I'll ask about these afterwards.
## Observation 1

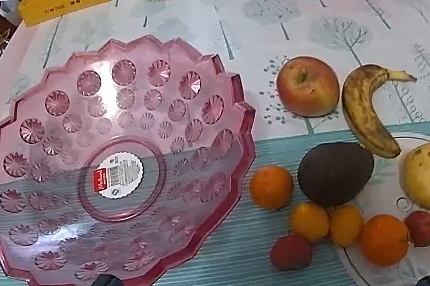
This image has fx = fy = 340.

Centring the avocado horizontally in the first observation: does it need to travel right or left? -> left
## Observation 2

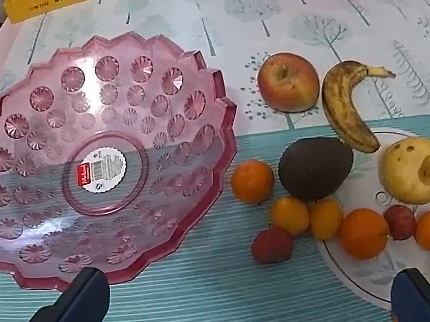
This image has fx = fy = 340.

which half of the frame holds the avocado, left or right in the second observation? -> right
